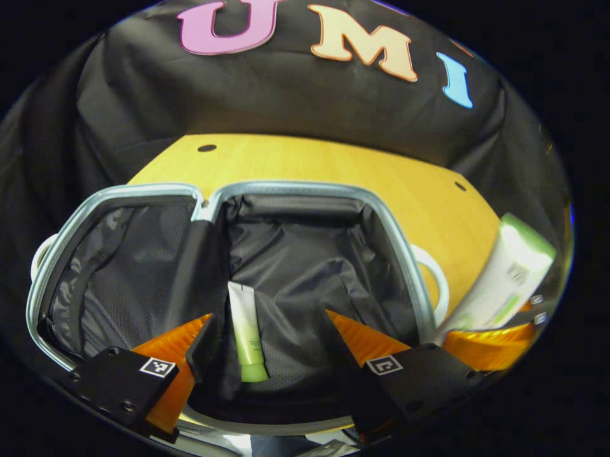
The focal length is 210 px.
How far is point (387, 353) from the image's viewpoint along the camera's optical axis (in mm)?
79

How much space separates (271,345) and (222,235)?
155 millimetres

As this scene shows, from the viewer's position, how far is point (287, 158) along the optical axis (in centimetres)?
49.4

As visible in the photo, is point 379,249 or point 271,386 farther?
point 379,249

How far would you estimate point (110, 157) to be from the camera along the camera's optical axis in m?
0.463

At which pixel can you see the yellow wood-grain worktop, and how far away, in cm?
(345, 171), 49.2 cm

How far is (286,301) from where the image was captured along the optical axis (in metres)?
0.213

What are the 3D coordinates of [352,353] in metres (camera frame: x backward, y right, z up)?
(-0.085, 0.028, -0.073)

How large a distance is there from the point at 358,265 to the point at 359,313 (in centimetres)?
7.3

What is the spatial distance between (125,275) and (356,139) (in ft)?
2.339

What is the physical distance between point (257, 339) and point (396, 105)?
743 mm

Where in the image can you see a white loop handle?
[438,280]

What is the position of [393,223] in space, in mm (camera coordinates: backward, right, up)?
(-239, 112, 8)

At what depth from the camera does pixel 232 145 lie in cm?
52.2

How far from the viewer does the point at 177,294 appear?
5.27 inches

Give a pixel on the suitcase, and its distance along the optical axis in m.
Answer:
(307, 190), 0.272 m

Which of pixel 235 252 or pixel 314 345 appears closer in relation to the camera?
pixel 314 345

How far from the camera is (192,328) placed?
0.102 m

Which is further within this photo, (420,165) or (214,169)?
(420,165)

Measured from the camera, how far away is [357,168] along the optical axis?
0.518 meters
